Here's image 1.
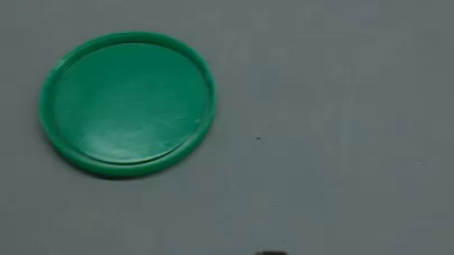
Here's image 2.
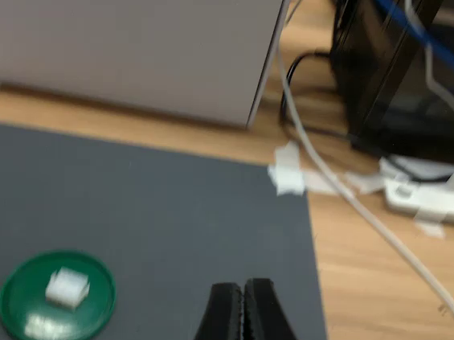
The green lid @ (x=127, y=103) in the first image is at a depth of 13.3 inches.
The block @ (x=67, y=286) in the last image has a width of 1.3 inches.
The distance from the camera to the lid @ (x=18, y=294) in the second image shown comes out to 15.0 inches.
